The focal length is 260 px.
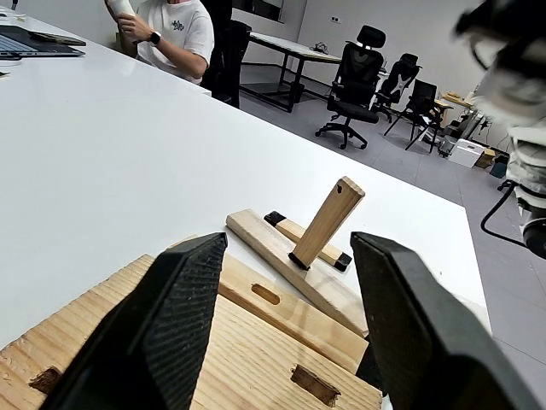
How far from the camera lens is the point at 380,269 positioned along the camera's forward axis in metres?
0.071

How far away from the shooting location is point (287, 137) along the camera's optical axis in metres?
0.695

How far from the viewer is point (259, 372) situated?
0.188 meters

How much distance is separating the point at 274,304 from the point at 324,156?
1.585 ft

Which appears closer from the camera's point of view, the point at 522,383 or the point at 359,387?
the point at 522,383

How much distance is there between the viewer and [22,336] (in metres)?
0.159

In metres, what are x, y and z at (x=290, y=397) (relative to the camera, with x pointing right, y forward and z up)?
(0.006, 0.179, -0.121)

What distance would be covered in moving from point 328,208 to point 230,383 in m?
0.161

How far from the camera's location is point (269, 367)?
0.632 feet

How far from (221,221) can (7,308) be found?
217mm

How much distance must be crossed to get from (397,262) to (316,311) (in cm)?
20.0

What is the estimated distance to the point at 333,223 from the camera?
0.813 ft

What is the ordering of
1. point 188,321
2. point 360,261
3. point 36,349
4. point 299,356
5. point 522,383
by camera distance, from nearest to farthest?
point 522,383
point 188,321
point 360,261
point 36,349
point 299,356

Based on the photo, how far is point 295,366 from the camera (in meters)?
0.199

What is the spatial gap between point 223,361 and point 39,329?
0.121 meters

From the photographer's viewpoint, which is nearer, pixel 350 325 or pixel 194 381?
pixel 194 381

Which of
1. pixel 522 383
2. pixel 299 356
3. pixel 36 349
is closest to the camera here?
pixel 522 383

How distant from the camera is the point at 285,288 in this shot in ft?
0.942

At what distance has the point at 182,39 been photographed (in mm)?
1083

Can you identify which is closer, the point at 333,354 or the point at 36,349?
the point at 36,349

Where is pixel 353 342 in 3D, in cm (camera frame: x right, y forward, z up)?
(6.5, 23.2, -10.8)

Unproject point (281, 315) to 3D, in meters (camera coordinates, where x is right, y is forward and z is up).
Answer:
(0.001, 0.235, -0.085)

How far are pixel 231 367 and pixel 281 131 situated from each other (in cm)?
64.3
